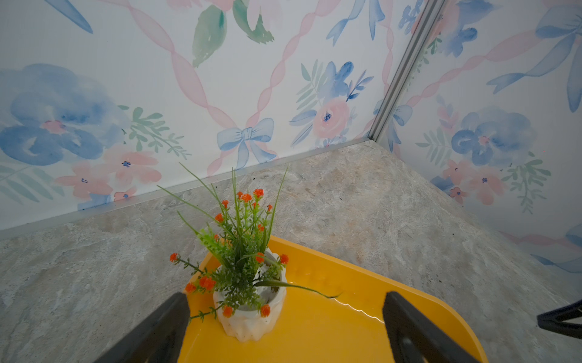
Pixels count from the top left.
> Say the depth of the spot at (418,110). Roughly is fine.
Judging by eye, the spot at (418,110) is 62 centimetres from the camera.
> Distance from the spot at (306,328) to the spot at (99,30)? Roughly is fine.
Measured in 3D, the distance from the spot at (99,30) to the spot at (306,328) is 46 centimetres.
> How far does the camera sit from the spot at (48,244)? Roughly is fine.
From where the picture was taken, the spot at (48,244) is about 31 centimetres away.
